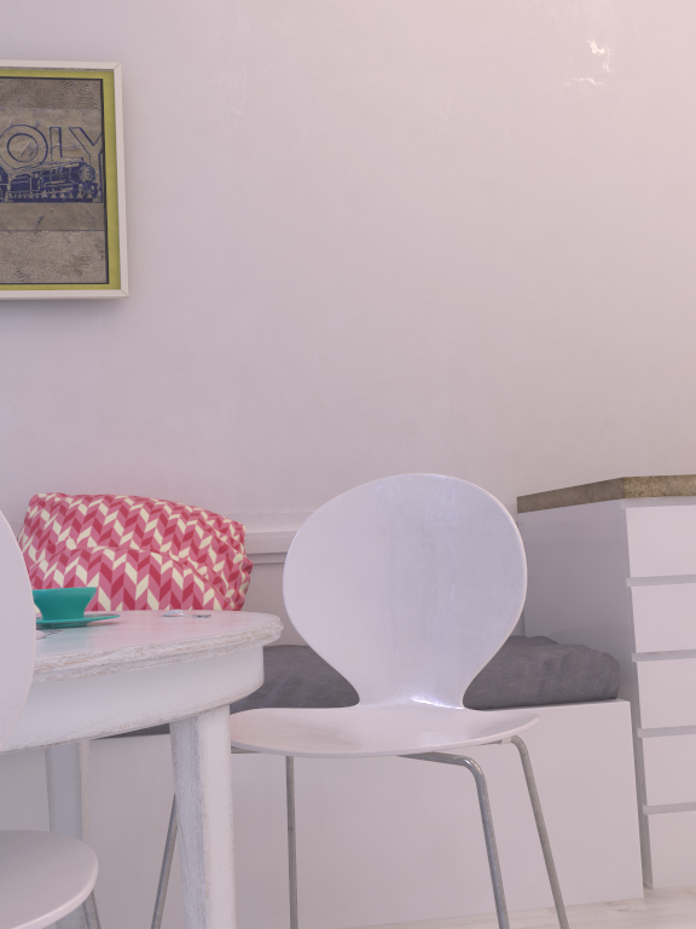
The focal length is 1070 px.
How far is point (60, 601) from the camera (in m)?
1.38
